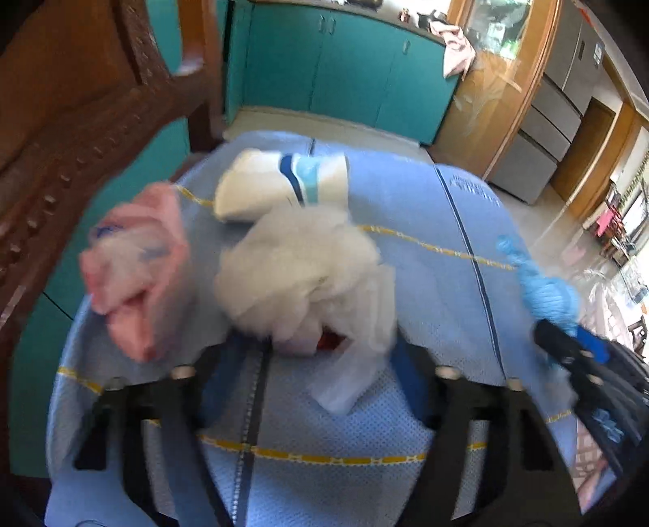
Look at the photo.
the crumpled pink paper at pixel (138, 268) depth estimate: 8 cm.
the blue tablecloth at pixel (426, 251) distance to camera: 18 cm.
closer: the white paper cup at pixel (280, 183) or the spot at pixel (368, 420): The spot at pixel (368, 420).
